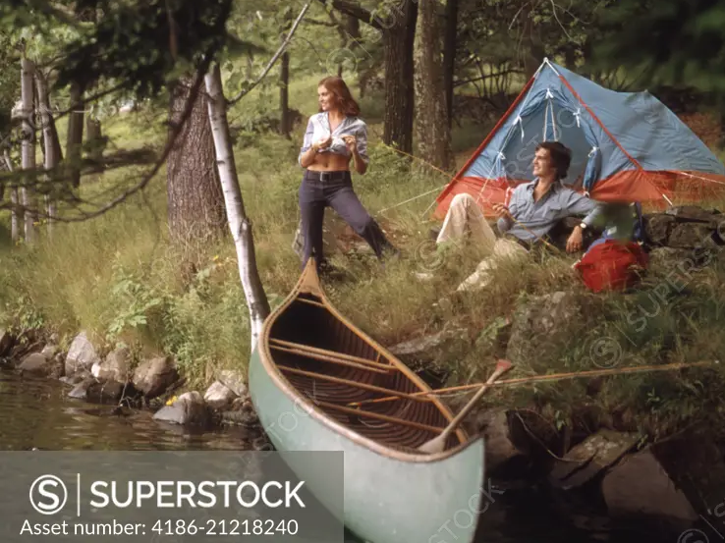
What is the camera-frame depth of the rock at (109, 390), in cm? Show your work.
Edge pixels: (92, 391), (125, 391)
Real span across the view: about 29.5 cm
Apparent span = 125 - 92 = 33 px
Focal length: about 1000 px
Distance from the camera = focal length * real span / apparent span = 1000 * 29.5 / 33 = 893.9 cm
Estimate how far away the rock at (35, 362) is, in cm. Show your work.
Edge pixels: (18, 364), (50, 364)
Real span across the view: about 31.7 cm
Apparent span = 50 - 18 = 32 px
Distance from the camera = focal length * real span / apparent span = 1000 * 31.7 / 32 = 990.6 cm
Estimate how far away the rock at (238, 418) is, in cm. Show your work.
Edge pixels: (221, 417), (258, 420)
Real span across the view: about 30.6 cm
Apparent span = sqrt((258 - 221)^2 + (420 - 417)^2) = 37 px
Distance from the camera = focal length * real span / apparent span = 1000 * 30.6 / 37 = 827.0 cm
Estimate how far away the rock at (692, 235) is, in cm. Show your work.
Edge pixels: (668, 239), (711, 238)
Real span across the view: about 34.4 cm
Apparent span = sqrt((711 - 668)^2 + (239 - 238)^2) = 43 px
Distance from the camera = focal length * real span / apparent span = 1000 * 34.4 / 43 = 800.0 cm
